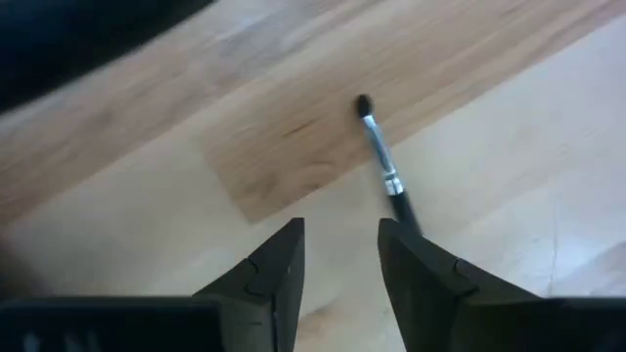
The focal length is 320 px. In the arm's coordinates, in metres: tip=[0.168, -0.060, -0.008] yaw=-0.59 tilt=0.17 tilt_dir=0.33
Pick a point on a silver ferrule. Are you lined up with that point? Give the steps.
Silver ferrule: at (394, 186)
Spot straight below the gripper: (339, 225)
Gap right in the image ≈ 0.020 m
Gap up in the image ≈ 0.015 m
Image right, in the arm's axes = (cos(yaw), sin(yaw)) = (cos(-0.59), sin(-0.59)) = (0.831, -0.556)
Image up, in the arm's axes = (-sin(yaw), cos(yaw)) = (0.556, 0.831)
Move = gap right × image right + gap up × image up = 0.020 × (0.831, -0.556) + 0.015 × (0.556, 0.831) = (0.025, 0.001) m
Target = tip + move = (0.168, -0.060) + (0.025, 0.001) = (0.193, -0.059) m
Distance to move = √(0.025² + 0.001²) = 0.025 m
Lined up (within 0.02 m)? 0.025 ≥ 0.02, so no
